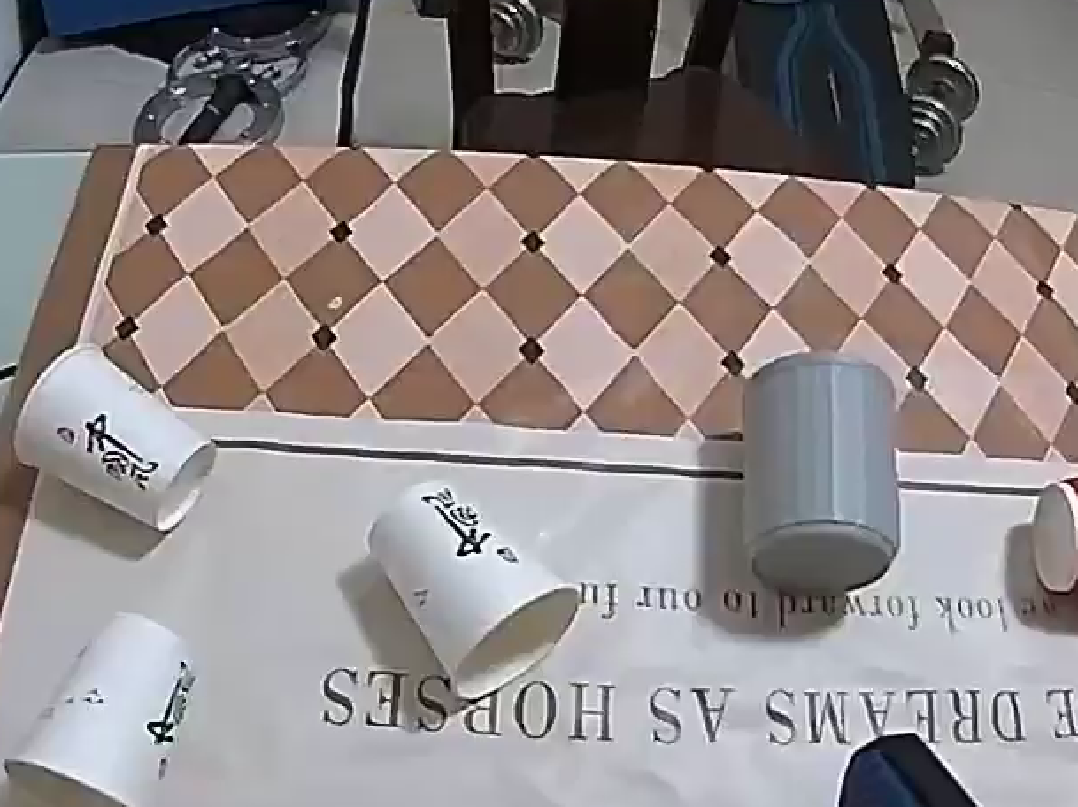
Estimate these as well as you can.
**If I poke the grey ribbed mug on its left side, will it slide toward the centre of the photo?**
No.

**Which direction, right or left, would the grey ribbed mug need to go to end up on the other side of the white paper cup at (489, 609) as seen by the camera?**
Left.

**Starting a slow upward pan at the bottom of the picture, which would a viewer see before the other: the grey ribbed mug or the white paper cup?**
The white paper cup.

